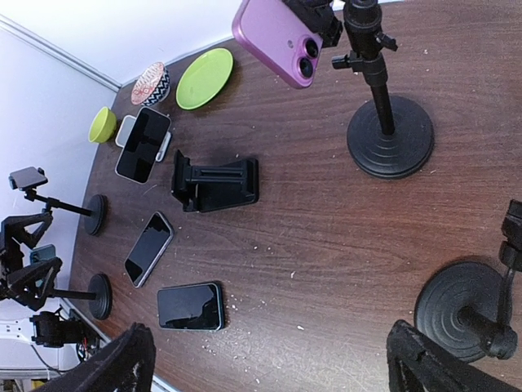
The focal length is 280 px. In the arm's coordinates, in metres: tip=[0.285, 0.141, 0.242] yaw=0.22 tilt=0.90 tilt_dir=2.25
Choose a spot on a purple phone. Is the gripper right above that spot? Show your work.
Purple phone: at (281, 37)
Going straight down, the gripper lands at: (371, 303)
Gap right in the image ≈ 0.007 m (as if seen from straight overhead; perspective puts the point's pixel left of the landing spot)
Gap up in the image ≈ 0.165 m
Image right, in the arm's axes = (cos(yaw), sin(yaw)) = (cos(0.22), sin(0.22)) = (0.976, 0.218)
Image up, in the arm's axes = (-sin(yaw), cos(yaw)) = (-0.218, 0.976)
Move = gap right * image right + gap up * image up = 0.007 * (0.976, 0.218) + 0.165 * (-0.218, 0.976) = (-0.029, 0.163) m
Target = tip + move = (0.285, 0.141) + (-0.029, 0.163) = (0.256, 0.304) m
Distance to move = sqrt((-0.029)^2 + 0.163^2) = 0.166 m
Lined up (within 0.02 m)? 0.166 >= 0.02, so no
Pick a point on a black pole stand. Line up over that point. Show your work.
Black pole stand: at (383, 106)
Going straight down, the gripper lands at: (371, 303)
Gap right in the image ≈ 0.053 m
Gap up in the image ≈ 0.188 m
Image right, in the arm's axes = (cos(yaw), sin(yaw)) = (cos(0.22), sin(0.22)) = (0.976, 0.218)
Image up, in the arm's axes = (-sin(yaw), cos(yaw)) = (-0.218, 0.976)
Move = gap right * image right + gap up * image up = 0.053 * (0.976, 0.218) + 0.188 * (-0.218, 0.976) = (0.011, 0.195) m
Target = tip + move = (0.285, 0.141) + (0.011, 0.195) = (0.296, 0.336) m
Distance to move = sqrt(0.011^2 + 0.195^2) = 0.195 m
Lined up already (within 0.02 m)? 0.195 >= 0.02, so no
